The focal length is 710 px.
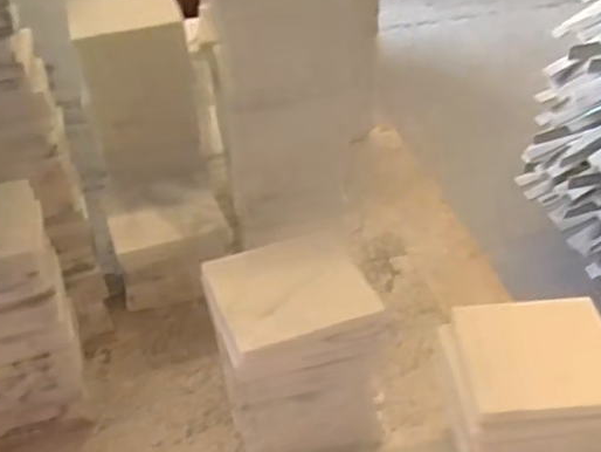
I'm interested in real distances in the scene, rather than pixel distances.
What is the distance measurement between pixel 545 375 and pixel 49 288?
1.129ft

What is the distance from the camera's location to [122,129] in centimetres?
71.8

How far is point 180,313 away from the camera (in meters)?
0.680

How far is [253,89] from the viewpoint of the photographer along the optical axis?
619 millimetres

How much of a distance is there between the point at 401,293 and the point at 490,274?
10.7 cm

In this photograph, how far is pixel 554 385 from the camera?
431mm

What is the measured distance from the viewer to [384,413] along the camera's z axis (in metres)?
0.563

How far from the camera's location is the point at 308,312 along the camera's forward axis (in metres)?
0.465

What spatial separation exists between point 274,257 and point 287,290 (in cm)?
4.0

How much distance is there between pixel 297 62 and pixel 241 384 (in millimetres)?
277

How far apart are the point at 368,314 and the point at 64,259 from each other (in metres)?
0.308

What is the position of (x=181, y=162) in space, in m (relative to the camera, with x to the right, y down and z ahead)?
(-0.121, -0.061, 0.745)

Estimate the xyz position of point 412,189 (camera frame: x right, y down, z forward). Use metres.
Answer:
(0.128, -0.039, 0.826)

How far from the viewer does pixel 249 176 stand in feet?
2.139

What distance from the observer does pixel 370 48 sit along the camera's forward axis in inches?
34.64

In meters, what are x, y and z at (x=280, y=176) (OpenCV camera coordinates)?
(-0.018, -0.042, 0.657)

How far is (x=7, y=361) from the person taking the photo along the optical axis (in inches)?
20.92
